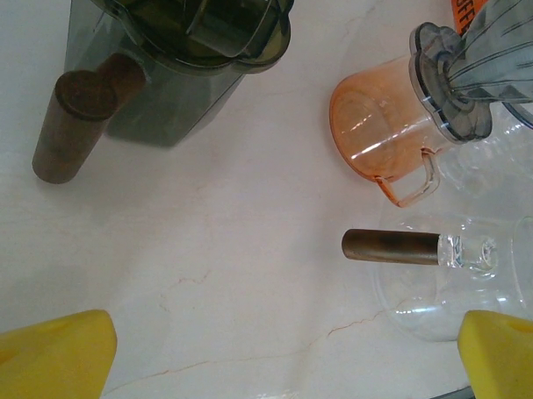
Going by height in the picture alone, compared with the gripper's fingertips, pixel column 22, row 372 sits lower.
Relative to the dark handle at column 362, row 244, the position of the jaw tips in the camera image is lower.
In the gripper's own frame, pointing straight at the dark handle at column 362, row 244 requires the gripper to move down.
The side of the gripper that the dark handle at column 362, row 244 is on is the right.
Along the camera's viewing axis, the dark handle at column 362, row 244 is 23 cm out.
